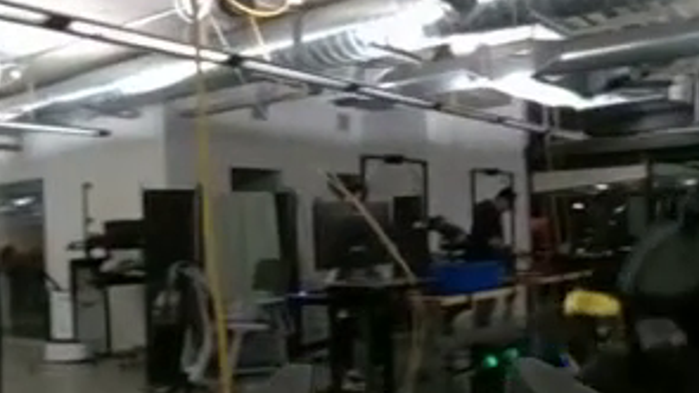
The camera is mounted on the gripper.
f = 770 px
point <586, 214> z distance from camera:
19.6 feet
point <349, 382> distance from point <126, 287>:
6.8 feet
point <349, 382> depth (from camera):
16.2 feet
range point <534, 391> to point <558, 183>:
20.1 feet
point <313, 140> depth (from camera):
20.1 feet
